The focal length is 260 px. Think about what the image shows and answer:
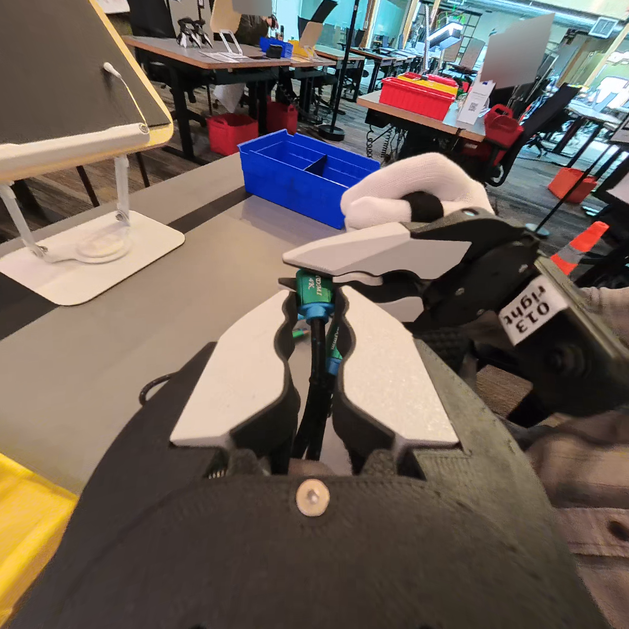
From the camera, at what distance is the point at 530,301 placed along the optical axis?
169 millimetres

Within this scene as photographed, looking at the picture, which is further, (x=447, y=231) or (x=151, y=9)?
(x=151, y=9)

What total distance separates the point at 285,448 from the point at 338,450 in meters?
0.077

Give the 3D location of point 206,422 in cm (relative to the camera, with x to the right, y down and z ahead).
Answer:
(-2.7, 2.7, 6.6)

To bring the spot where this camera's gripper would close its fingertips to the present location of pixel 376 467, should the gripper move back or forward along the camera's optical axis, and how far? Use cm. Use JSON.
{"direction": "back", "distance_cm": 8.6}

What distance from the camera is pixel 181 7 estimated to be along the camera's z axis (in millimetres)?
2895

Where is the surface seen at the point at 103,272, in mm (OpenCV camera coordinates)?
(-329, -66, 412)

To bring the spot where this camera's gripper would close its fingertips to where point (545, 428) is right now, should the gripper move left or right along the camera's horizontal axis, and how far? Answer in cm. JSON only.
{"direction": "right", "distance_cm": 30.6}

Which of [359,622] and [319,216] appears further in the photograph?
[319,216]

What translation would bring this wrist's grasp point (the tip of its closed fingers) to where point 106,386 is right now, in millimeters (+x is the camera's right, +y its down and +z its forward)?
(-241, 94, 164)

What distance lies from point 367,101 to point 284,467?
193.4cm

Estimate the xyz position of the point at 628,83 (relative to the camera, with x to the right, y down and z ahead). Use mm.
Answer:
(5031, -3703, 4228)

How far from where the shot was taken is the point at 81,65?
34.0cm

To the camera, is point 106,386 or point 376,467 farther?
point 106,386

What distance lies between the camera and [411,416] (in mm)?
67

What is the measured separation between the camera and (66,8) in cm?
33.9

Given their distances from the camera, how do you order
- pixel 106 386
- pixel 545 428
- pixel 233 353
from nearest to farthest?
1. pixel 233 353
2. pixel 106 386
3. pixel 545 428

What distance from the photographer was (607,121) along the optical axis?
11.764ft

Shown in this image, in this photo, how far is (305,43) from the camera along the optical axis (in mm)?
2913

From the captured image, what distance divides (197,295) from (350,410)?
0.403m

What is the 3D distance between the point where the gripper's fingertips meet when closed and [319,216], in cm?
52.1

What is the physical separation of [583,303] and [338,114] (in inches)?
219.90

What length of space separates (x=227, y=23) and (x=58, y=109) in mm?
2647

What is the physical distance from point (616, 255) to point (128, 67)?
3.061 ft

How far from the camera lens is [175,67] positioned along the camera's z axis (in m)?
1.931

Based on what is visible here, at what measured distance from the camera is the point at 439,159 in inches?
6.07

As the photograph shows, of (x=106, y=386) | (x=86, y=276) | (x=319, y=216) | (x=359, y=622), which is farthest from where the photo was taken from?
(x=319, y=216)
